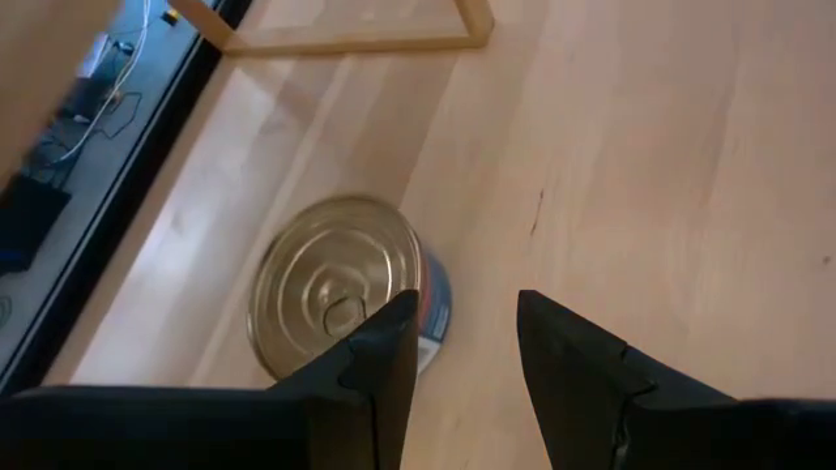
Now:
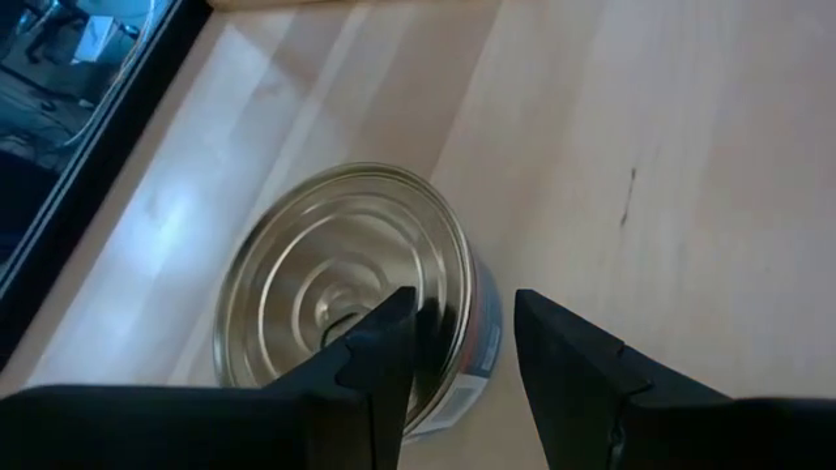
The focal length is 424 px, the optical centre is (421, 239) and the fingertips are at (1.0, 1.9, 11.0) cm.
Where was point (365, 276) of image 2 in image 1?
[352, 272]
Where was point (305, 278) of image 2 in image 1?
[310, 277]
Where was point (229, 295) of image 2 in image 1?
[255, 290]
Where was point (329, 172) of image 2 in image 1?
[327, 199]
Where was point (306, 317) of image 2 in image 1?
[312, 303]
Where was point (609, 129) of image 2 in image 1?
[528, 160]
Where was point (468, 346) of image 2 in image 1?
[421, 318]
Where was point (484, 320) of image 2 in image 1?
[433, 300]
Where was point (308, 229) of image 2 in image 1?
[311, 240]
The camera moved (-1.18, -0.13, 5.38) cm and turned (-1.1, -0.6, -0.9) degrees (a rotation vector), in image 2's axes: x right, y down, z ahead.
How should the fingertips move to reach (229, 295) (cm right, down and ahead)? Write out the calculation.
In image 1: (255, 290)
Lens distortion: small
Corrected for the turn = (255, 290) rotated by (1.1, 0.6, 0.9) degrees = (260, 279)
Parallax in x = 260 - 229 = 31 px
Pixels from centre = 260 - 421 = -161 px
Depth = (focal length * move right - pixels from centre * move ahead) / parallax = (424 * (-1.18) - (-161) * 5.38) / 31 = (-500.32 - (-866.18)) / 31 = 365.86 / 31 = 11.8 cm
Right of the camera = (x - centre x) * depth / focal length = (229 - 421) * 11.8 / 424 = -5.3 cm
Down from the camera = (y - centre y) * depth / focal length = (295 - 239) * 11.8 / 424 = 1.6 cm
Offset = (right, down, depth) - fingertips = (-5.3, 1.6, 11.8) - (1.0, 1.9, 11.0) = (-6.3, -0.3, 0.8) cm
Between the fingers? no
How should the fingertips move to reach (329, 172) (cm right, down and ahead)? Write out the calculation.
In image 1: (327, 199)
Lens distortion: small
Corrected for the turn = (327, 199) rotated by (1.1, 0.6, 0.9) degrees = (332, 189)
Parallax in y = 189 - 172 = 17 px
Pixels from centre = 189 - 239 = -50 px
Depth = (focal length * move down - pixels from centre * move ahead) / parallax = (424 * (-0.13) - (-50) * 5.38) / 17 = (-55.12 - (-269)) / 17 = 213.88 / 17 = 12.6 cm
Right of the camera = (x - centre x) * depth / focal length = (329 - 421) * 12.6 / 424 = -2.7 cm
Down from the camera = (y - centre y) * depth / focal length = (172 - 239) * 12.6 / 424 = -2.0 cm
Offset = (right, down, depth) - fingertips = (-2.7, -2.0, 12.6) - (1.0, 1.9, 11.0) = (-3.7, -3.9, 1.6) cm
Between the fingers? no
